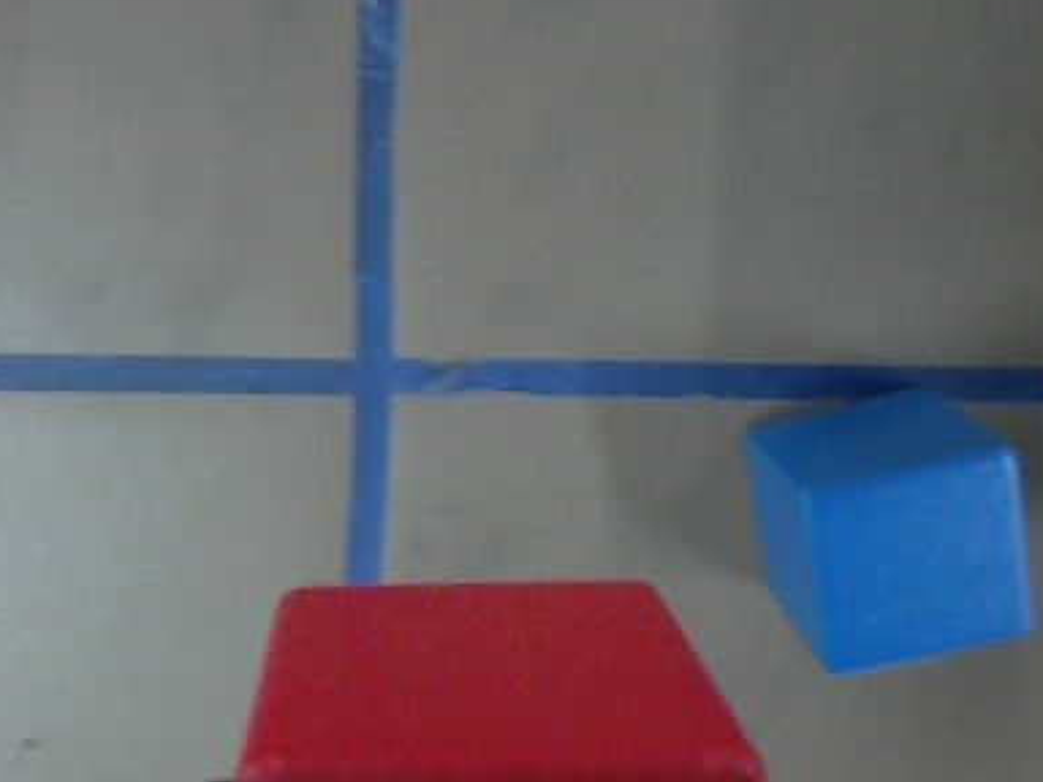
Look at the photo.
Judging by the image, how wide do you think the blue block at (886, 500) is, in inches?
2.5in
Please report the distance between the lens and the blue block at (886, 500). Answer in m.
0.284m
